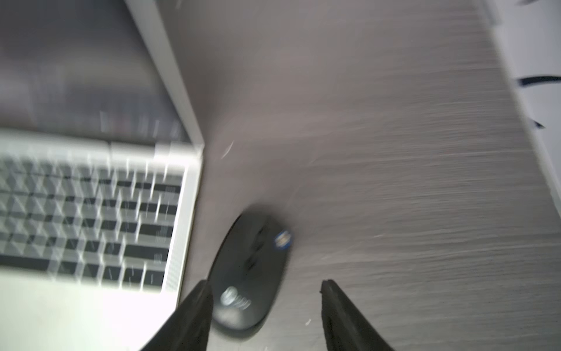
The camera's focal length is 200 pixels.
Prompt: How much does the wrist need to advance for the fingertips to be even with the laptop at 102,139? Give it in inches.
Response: Approx. 5.2 in.

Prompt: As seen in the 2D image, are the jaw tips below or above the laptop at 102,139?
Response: Below.

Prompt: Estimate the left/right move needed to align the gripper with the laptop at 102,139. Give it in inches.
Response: Left by 6.9 in.

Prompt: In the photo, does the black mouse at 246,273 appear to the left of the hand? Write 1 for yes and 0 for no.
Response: 1

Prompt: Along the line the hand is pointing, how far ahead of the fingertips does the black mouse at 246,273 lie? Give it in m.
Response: Approx. 0.049 m.

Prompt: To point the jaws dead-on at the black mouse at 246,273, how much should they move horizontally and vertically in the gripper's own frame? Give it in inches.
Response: Left by 0.8 in, down by 2.0 in.

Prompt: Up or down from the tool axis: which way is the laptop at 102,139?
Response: Up.

